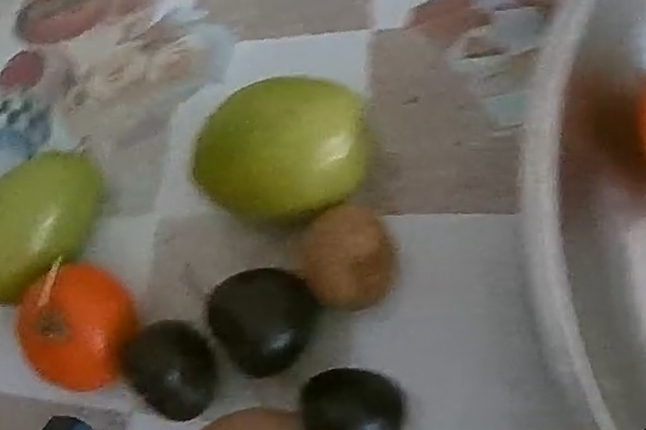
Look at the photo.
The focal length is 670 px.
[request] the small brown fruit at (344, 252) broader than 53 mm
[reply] Nope.
